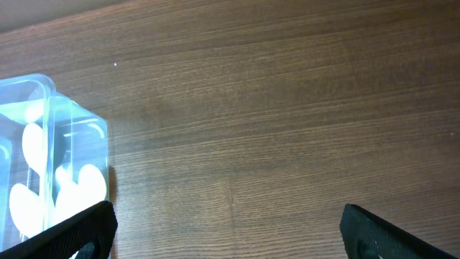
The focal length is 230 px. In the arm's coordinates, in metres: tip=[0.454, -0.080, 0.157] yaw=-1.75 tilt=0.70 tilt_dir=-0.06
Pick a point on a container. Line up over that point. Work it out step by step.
Container: pixel (53, 133)
Where the gripper would land: (242, 200)
Gap right in the picture ≈ -0.213 m
Gap up in the picture ≈ 0.070 m
Picture right, in the arm's axes = (cos(yaw), sin(yaw)) = (cos(-1.75), sin(-1.75)) = (-0.178, -0.984)
Picture up, in the arm's axes = (-sin(yaw), cos(yaw)) = (0.984, -0.178)
Move = gap right × picture right + gap up × picture up = -0.213 × (-0.178, -0.984) + 0.070 × (0.984, -0.178) = (0.107, 0.197) m
Target = tip + move = (0.454, -0.080) + (0.107, 0.197) = (0.561, 0.117) m
Length of the move = √(0.107² + 0.197²) = 0.224 m
Already lined up (within 0.02 m)? 0.224 ≥ 0.02, so no
